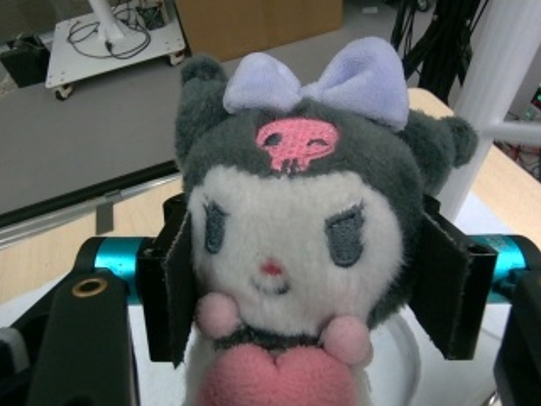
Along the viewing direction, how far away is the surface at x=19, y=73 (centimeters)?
171.1 cm
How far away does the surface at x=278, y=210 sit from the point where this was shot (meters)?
0.062 m
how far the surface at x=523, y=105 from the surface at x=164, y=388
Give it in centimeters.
140.1 cm
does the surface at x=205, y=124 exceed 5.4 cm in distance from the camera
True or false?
true
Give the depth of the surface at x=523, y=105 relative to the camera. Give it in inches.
48.6 in
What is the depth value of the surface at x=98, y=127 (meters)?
1.485 m
